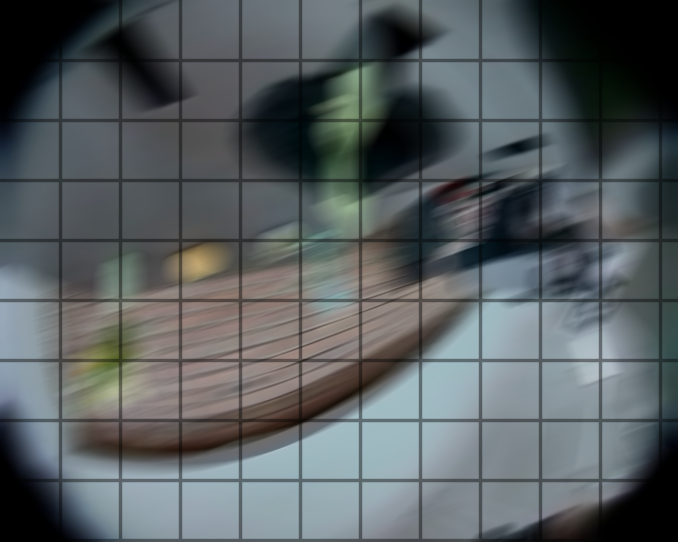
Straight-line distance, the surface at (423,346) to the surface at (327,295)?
It's about 92 centimeters.

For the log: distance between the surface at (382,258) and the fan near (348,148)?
About 96 centimeters, straight-line.

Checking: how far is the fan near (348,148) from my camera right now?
Depth: 9 centimeters.

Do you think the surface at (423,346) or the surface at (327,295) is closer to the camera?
That would be the surface at (327,295).

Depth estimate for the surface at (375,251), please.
That's 100 centimeters.

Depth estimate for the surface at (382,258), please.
About 102 centimeters from the camera.

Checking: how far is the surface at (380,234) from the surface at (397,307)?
About 50 centimeters.

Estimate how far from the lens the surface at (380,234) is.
Maybe 107 centimeters.

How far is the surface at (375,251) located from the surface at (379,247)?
Around 6 centimeters, point to point.

